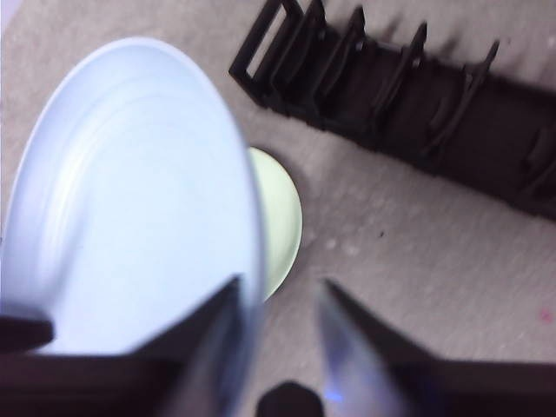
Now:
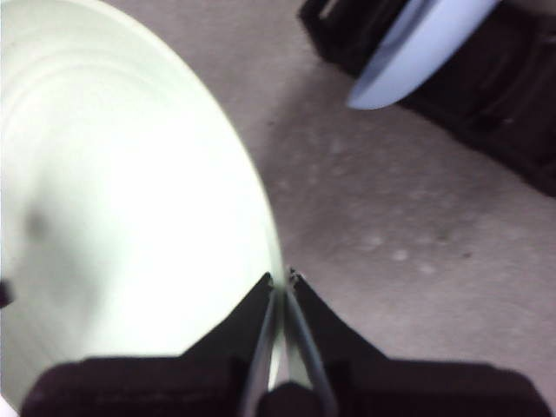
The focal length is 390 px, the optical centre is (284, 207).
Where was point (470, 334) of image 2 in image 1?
[394, 298]
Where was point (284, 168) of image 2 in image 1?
hidden
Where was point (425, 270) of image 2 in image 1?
[351, 252]
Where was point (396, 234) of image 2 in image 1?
[326, 227]
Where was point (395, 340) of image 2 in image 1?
hidden
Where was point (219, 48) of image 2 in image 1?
hidden
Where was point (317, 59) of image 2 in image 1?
[254, 107]
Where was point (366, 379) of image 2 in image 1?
on the gripper
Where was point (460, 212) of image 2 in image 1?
[371, 201]
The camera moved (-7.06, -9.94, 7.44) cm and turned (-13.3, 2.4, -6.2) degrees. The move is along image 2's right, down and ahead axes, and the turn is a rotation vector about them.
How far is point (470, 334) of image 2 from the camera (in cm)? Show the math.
Same point in image 1: (394, 298)
Lens distortion: small
Without the rotation = (394, 298) rotated by (13.3, -2.4, 6.2) degrees = (368, 216)
Parallax in y = 216 - 334 = -118 px
Pixels from centre = 216 - 207 = 9 px
Depth = (focal length * move down - pixels from centre * move ahead) / parallax = (390 * (-9.94) - 9 * 7.44) / (-118) = (-3876.6 - 66.96) / (-118) = -3943.56 / (-118) = 33.4 cm
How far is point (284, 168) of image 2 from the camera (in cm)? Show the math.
Same point in image 1: hidden, so can't triangulate
Depth by eye ~ 38.7 cm
